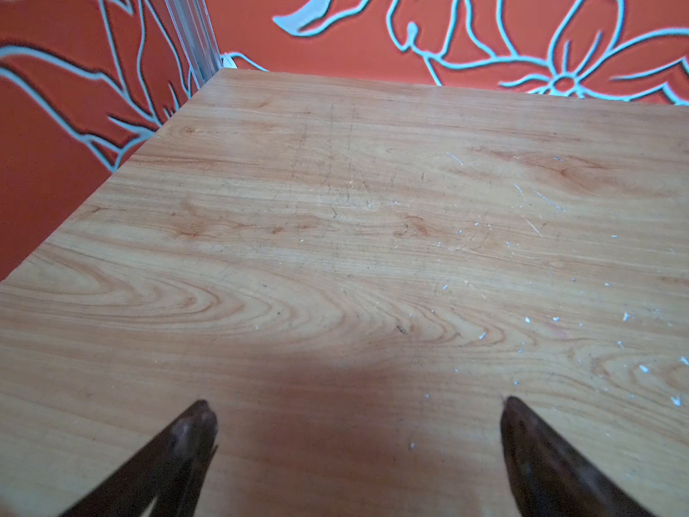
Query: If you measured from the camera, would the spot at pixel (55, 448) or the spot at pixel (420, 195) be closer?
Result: the spot at pixel (55, 448)
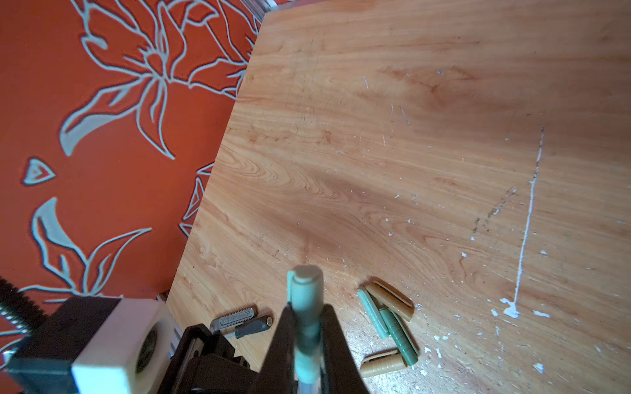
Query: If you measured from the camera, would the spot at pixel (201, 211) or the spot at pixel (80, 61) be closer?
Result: the spot at pixel (80, 61)
